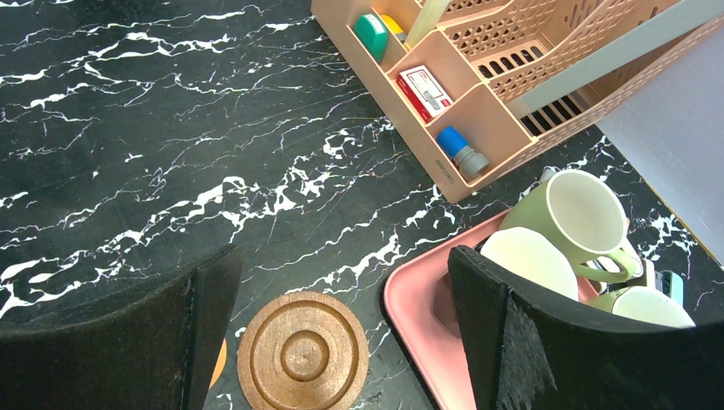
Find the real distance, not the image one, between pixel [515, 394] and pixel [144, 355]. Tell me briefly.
~8.6 centimeters
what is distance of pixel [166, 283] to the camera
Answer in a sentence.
It's about 9.7 centimeters away.
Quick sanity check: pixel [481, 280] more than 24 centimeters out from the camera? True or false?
False
